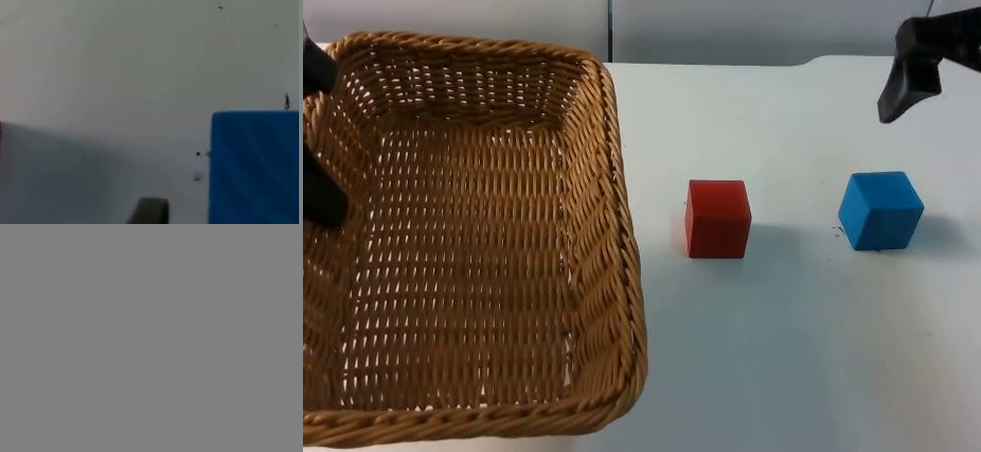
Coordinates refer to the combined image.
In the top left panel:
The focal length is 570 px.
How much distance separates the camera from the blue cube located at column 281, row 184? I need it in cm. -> 20 centimetres
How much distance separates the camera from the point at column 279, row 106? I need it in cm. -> 26 centimetres
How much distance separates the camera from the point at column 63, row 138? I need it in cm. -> 27 centimetres
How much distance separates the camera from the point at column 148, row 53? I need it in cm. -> 27 centimetres
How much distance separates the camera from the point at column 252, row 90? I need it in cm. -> 26 centimetres
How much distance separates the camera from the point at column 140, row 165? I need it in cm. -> 27 centimetres
